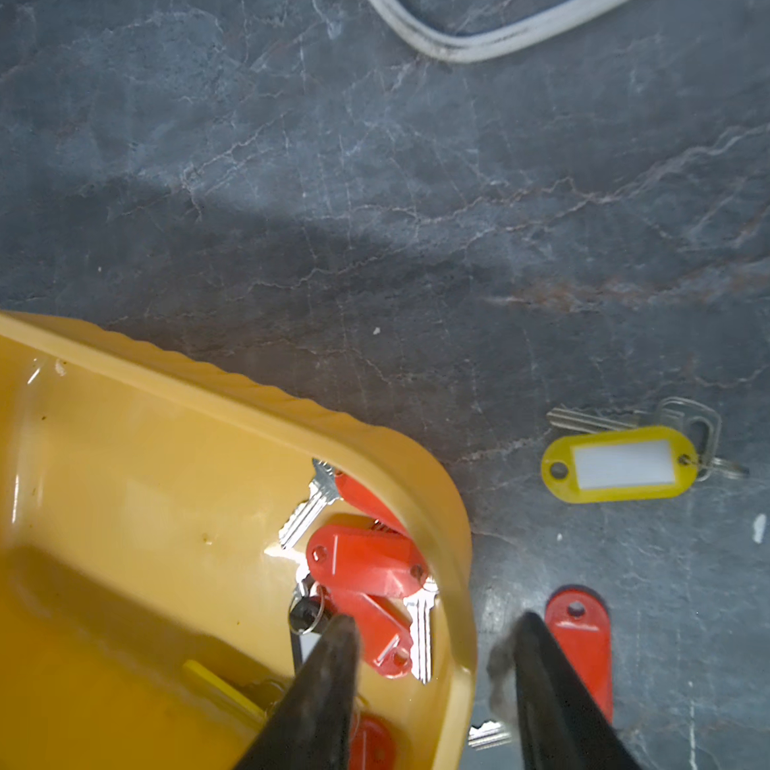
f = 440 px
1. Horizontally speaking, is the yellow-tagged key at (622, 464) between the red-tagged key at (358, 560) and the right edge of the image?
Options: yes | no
yes
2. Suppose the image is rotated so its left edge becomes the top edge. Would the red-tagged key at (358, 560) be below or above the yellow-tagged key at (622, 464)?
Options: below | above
above
